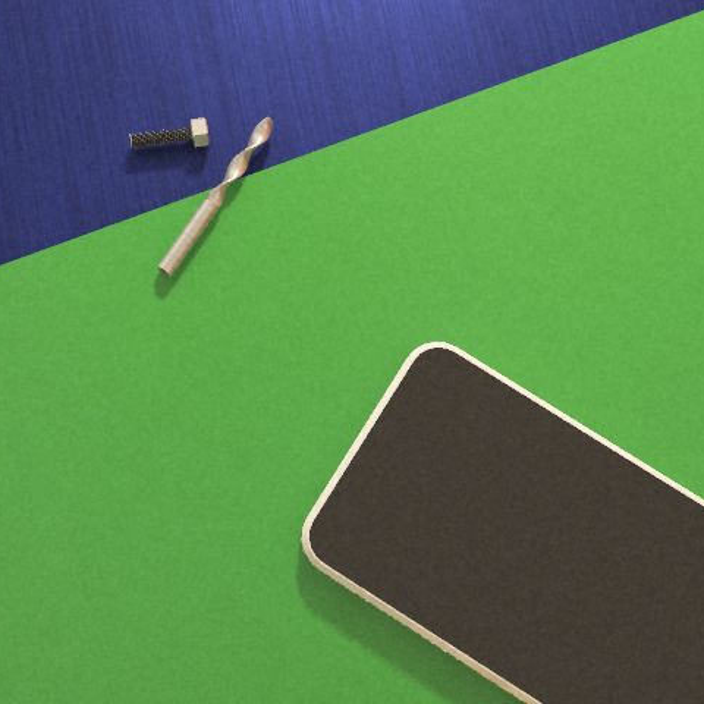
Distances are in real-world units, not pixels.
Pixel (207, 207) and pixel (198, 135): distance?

approx. 2.3 cm

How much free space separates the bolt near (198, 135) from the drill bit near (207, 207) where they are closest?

approx. 0.9 cm

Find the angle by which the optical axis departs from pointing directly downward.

approx. 13°

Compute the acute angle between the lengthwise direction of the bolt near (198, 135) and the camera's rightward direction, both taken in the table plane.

approx. 10°

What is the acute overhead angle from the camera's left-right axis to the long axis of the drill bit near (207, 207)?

approx. 57°

